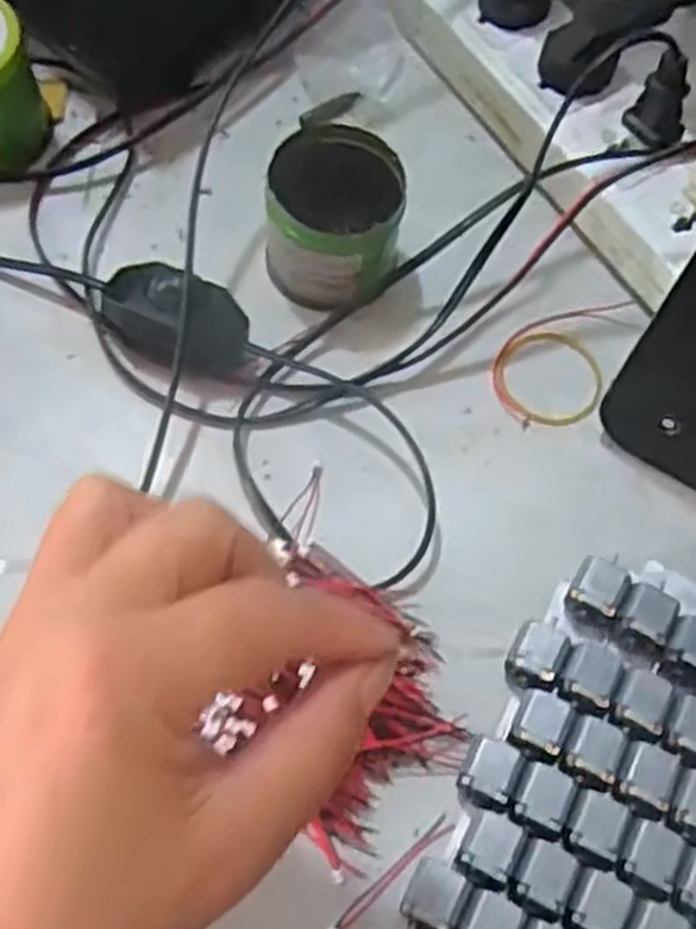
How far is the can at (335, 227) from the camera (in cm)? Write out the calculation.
Endpoints: (333, 123), (333, 309)
Physical span ≈ 7.8 cm
Span in pixels = 309 - 123 = 186 px
Focal length ≈ 930 px
Depth = focal length · physical span / span in pixels = 930 · 7.8 / 186 = 39.0 cm
